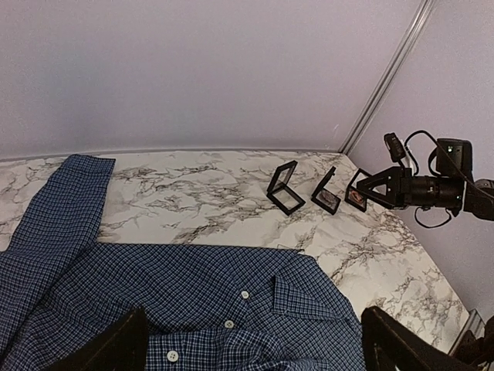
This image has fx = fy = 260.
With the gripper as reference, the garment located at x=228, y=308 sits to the left.
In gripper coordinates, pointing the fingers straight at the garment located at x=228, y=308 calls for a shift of 3.4 centimetres to the left and 20.1 centimetres down.
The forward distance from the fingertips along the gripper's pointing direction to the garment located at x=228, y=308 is 17.3 centimetres.
